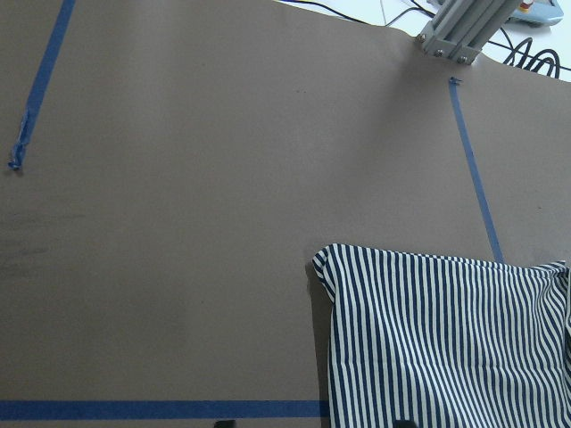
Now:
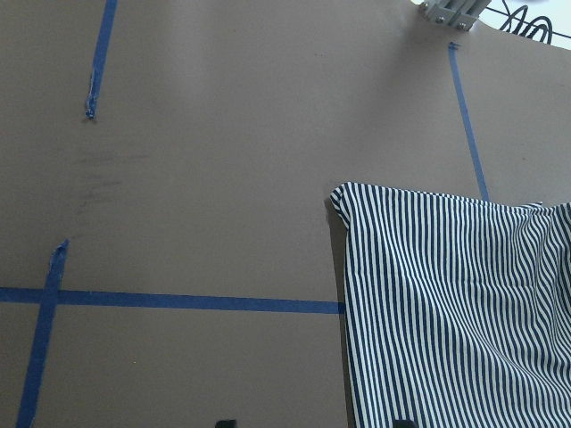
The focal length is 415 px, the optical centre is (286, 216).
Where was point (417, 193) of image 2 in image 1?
[417, 256]
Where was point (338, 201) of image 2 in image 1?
[322, 267]
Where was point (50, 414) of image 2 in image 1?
out of view
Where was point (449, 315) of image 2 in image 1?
[460, 412]
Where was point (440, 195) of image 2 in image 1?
[445, 259]
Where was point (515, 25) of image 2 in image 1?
[518, 59]
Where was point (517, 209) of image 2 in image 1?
[536, 272]
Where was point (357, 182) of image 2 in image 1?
[345, 243]
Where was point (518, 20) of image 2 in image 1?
[522, 53]
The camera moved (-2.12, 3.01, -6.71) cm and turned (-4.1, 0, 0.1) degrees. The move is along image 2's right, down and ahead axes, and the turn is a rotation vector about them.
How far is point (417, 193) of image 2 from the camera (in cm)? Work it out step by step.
Match in image 1: (417, 256)
Lens distortion: small
Without the rotation = (417, 256) rotated by (4.1, 0, -0.1) degrees = (416, 226)
Disparity in y = 226 - 193 = 33 px
Pixels from centre = 226 - 216 = 10 px
Depth = (focal length * move down - pixels from centre * move ahead) / disparity = (415 * 3.01 - 10 * (-6.71)) / 33 = (1249.15 - (-67.1)) / 33 = 1316.25 / 33 = 39.9 cm
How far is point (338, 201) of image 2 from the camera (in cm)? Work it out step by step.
Match in image 1: (322, 267)
Lens distortion: small
Without the rotation = (322, 267) rotated by (4.1, 0, -0.1) degrees = (322, 237)
Disparity in y = 237 - 201 = 36 px
Pixels from centre = 237 - 216 = 21 px
Depth = (focal length * move down - pixels from centre * move ahead) / disparity = (415 * 3.01 - 21 * (-6.71)) / 36 = (1249.15 - (-140.91)) / 36 = 1390.06 / 36 = 38.6 cm
